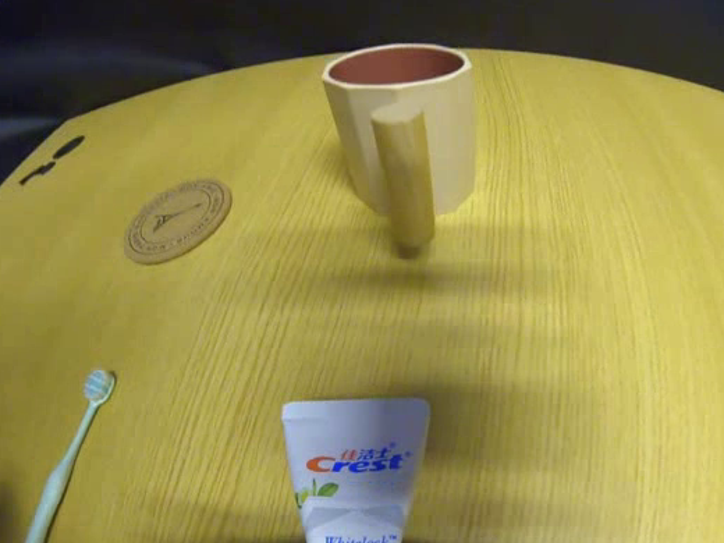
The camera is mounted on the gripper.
the toothpaste at [355, 485] depth from viewpoint	11 centimeters
pixel [483, 281] range from camera	23 centimeters
the cup at [401, 130] distance from viewpoint	17 centimeters
depth order pixel [694, 497] vs pixel [543, 305] - farther	Pixel [543, 305]
distance the cup at [401, 130] to the toothpaste at [355, 485]	15 centimeters
